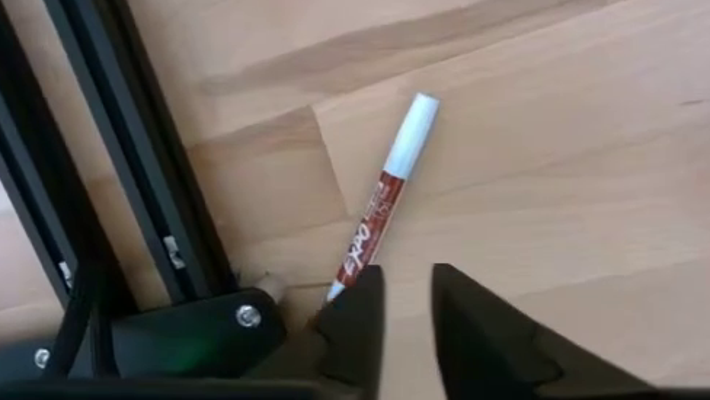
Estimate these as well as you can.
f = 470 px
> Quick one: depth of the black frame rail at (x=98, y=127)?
I'd estimate 7.0 inches.
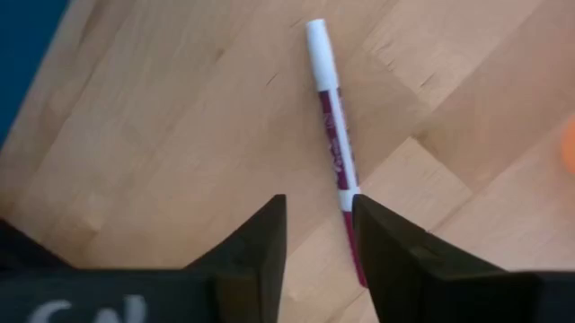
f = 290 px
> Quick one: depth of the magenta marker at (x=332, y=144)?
I'd estimate 5.7 inches.
